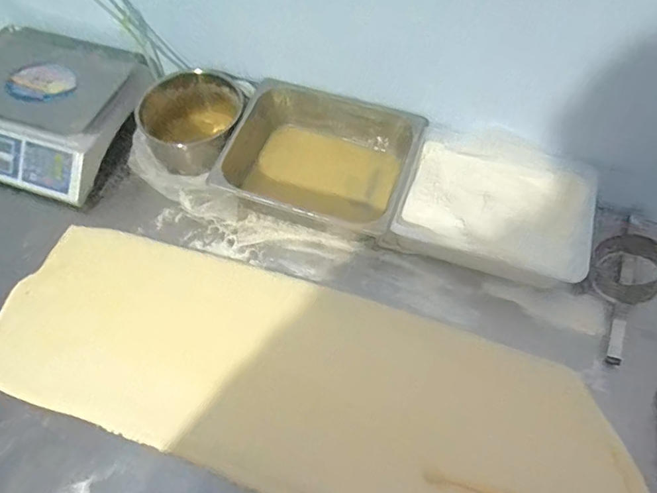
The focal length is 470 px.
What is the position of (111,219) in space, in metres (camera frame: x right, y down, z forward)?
(-0.421, -0.052, 0.906)

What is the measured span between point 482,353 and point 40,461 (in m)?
0.686

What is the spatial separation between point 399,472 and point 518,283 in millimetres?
357

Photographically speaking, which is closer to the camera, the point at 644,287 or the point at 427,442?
the point at 427,442

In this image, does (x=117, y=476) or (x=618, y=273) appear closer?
(x=117, y=476)

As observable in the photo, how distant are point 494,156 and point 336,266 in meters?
0.347

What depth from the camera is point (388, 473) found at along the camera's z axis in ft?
2.149

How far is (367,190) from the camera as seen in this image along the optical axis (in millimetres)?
903

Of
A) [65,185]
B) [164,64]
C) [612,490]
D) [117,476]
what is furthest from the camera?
[164,64]

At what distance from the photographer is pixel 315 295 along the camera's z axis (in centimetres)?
76.6

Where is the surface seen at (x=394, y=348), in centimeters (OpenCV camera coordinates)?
(10.2, 15.8, 71.8)

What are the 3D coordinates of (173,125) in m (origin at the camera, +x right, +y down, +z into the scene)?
(-0.309, -0.240, 0.927)

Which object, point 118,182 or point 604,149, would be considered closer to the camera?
point 604,149

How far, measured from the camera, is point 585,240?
0.734 meters

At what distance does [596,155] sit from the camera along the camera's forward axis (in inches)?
30.65

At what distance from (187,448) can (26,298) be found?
0.397m

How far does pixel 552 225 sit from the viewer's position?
29.82 inches

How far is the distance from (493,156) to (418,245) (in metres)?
0.217

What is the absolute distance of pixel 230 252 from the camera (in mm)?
847

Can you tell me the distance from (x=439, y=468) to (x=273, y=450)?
0.783ft

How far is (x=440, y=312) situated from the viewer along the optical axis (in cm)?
76.4

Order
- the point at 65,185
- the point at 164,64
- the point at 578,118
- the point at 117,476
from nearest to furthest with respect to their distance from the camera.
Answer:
1. the point at 117,476
2. the point at 578,118
3. the point at 65,185
4. the point at 164,64

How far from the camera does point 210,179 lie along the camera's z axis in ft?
2.626
